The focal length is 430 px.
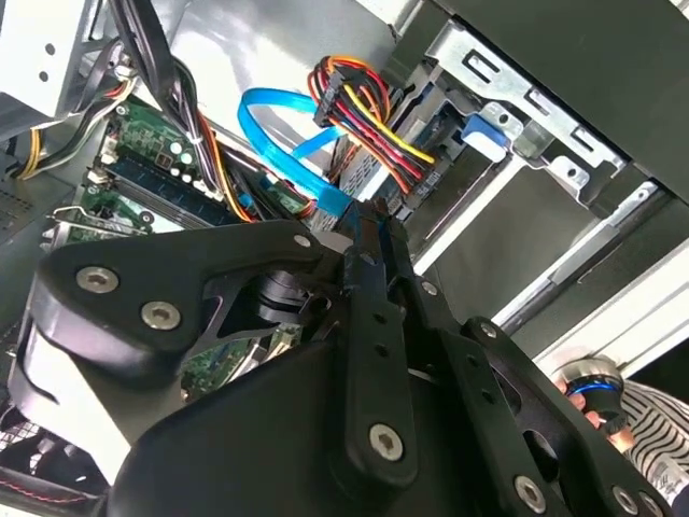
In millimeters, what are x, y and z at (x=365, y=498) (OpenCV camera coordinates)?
(3, 35, 61)

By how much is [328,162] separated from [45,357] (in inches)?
9.77

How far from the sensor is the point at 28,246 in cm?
30.6

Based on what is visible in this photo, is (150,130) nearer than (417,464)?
No

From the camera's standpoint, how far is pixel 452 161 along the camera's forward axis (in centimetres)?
16.2

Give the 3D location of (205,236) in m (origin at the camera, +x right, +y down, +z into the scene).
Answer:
(-0.032, -0.004, 0.098)

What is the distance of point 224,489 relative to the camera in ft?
0.186

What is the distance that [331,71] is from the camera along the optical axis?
0.163 meters

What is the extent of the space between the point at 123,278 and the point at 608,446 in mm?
108

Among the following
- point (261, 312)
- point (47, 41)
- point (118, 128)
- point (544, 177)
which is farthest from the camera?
point (118, 128)

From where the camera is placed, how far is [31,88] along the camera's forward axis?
0.147 meters

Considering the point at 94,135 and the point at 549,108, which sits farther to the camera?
the point at 94,135

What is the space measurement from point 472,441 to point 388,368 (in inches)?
0.77

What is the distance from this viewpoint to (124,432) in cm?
6.3

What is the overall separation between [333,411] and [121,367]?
35 mm

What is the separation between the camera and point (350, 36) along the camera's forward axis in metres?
0.281

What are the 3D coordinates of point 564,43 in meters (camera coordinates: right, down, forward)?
(0.066, -0.063, 0.125)

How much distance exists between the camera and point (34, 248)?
0.317m

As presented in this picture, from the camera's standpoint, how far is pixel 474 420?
0.079 m

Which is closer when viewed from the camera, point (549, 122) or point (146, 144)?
point (549, 122)

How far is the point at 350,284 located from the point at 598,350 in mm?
422

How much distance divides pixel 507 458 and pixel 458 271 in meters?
0.217

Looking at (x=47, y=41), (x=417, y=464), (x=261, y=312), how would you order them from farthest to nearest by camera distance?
(x=47, y=41)
(x=261, y=312)
(x=417, y=464)
